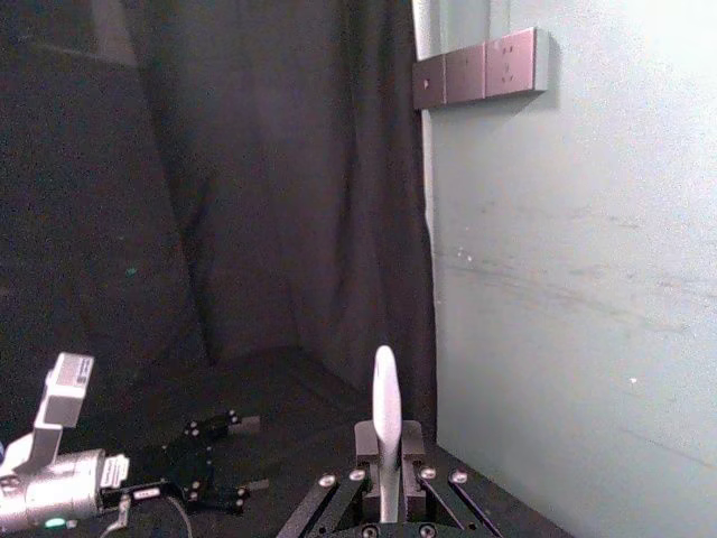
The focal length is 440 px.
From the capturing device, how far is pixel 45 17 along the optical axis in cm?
65.2

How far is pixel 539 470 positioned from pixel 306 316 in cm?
56.6

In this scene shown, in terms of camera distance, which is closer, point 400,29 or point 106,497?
point 106,497

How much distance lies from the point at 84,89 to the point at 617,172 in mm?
824

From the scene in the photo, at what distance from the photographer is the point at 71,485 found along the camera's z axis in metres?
0.39

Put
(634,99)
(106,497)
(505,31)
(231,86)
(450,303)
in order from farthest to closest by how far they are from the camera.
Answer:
(450,303), (231,86), (505,31), (634,99), (106,497)

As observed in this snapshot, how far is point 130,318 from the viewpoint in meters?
0.81

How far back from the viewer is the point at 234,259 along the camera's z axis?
884 millimetres

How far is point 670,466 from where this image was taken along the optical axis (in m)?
0.66

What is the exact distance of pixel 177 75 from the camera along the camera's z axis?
0.75m

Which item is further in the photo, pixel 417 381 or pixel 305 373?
pixel 417 381

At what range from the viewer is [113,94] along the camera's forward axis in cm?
71.1

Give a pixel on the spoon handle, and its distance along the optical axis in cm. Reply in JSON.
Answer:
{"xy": [387, 430], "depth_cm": 14.6}

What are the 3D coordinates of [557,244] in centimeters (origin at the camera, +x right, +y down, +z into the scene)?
(33.3, -4.2, 73.3)

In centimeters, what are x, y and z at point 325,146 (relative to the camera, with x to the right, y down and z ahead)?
(-6.5, -24.7, 88.3)

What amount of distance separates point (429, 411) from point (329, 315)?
334 mm

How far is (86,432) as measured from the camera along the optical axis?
0.72 m

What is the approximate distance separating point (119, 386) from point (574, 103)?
931mm
